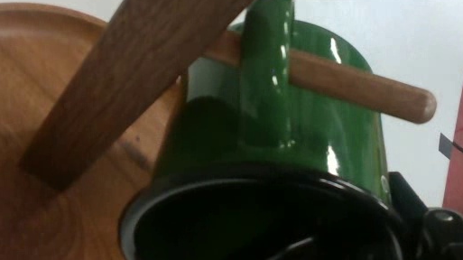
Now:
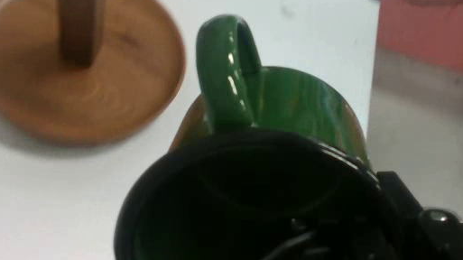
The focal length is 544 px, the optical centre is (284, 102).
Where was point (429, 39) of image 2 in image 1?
hidden
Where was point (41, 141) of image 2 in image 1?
out of view
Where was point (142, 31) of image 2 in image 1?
[155, 142]
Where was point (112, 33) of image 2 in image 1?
hidden
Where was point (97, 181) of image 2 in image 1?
out of view
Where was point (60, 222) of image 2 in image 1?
out of view
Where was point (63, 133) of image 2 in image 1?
out of view
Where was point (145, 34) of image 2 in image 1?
hidden
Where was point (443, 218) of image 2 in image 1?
on the gripper
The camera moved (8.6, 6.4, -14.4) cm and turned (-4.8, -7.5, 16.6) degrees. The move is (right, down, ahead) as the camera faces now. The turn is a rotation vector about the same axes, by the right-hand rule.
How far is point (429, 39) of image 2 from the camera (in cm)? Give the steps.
In image 1: hidden, so can't triangulate
Depth by eye ≈ 123.3 cm
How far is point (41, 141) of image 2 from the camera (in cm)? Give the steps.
In image 1: out of view, so can't triangulate
Depth by eye ≈ 36.7 cm
